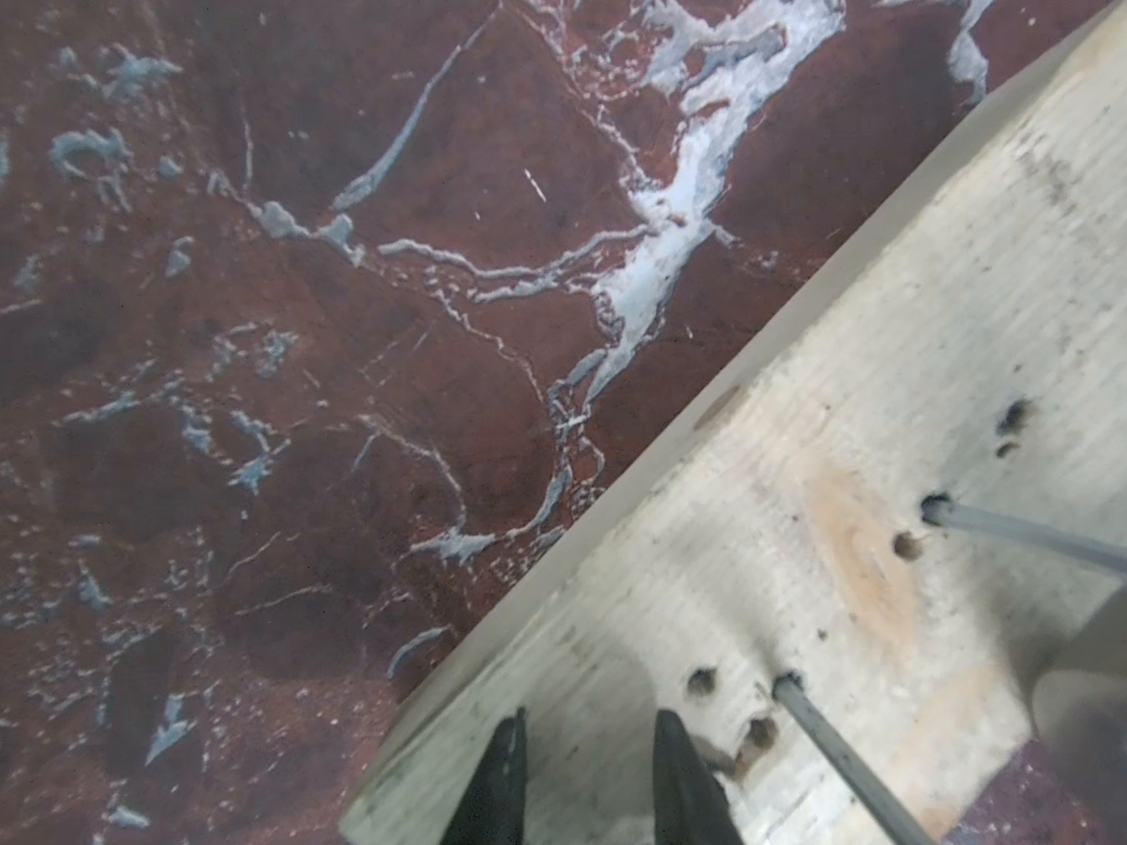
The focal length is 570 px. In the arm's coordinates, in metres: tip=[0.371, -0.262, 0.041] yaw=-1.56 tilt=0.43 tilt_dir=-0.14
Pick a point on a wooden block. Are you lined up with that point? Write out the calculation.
Wooden block: pixel (1105, 268)
Where the gripper would land: (586, 723)
Error right in the picture ≈ 0.094 m
Error up in the picture ≈ 0.075 m
Picture right, in the arm's axes = (cos(yaw), sin(yaw)) = (cos(-1.56), sin(-1.56)) = (0.011, -1.000)
Picture up, in the arm's axes = (-sin(yaw), cos(yaw)) = (1.000, 0.011)
Move = error right × picture right + error up × picture up = 0.094 × (0.011, -1.000) + 0.075 × (1.000, 0.011) = (0.076, -0.093) m
New position = tip + move = (0.371, -0.262) + (0.076, -0.093) = (0.447, -0.355) m
Distance to move = √(0.076² + (-0.093)²) = 0.120 m
Lined up (within 0.02 m)? 0.120 ≥ 0.02, so no
